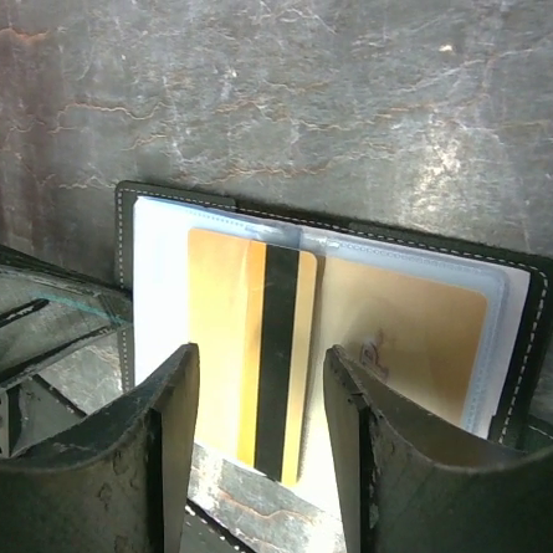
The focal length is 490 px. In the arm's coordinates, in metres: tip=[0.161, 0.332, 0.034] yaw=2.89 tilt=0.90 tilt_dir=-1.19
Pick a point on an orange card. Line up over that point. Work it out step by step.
Orange card: at (233, 361)
Spot straight below the gripper: (289, 345)
Error right in the picture ≈ -0.024 m
Error up in the picture ≈ -0.009 m
Picture right, in the arm's axes = (cos(yaw), sin(yaw)) = (cos(2.89), sin(2.89)) = (-0.969, 0.249)
Picture up, in the arm's axes = (-sin(yaw), cos(yaw)) = (-0.249, -0.969)
Move = error right × picture right + error up × picture up = -0.024 × (-0.969, 0.249) + (-0.009) × (-0.249, -0.969) = (0.025, 0.003) m
Target = tip + move = (0.161, 0.332) + (0.025, 0.003) = (0.186, 0.335) m
Length of the move = √(0.025² + 0.003²) = 0.025 m
Lined up to begin with (within 0.02 m)? 0.025 ≥ 0.02, so no
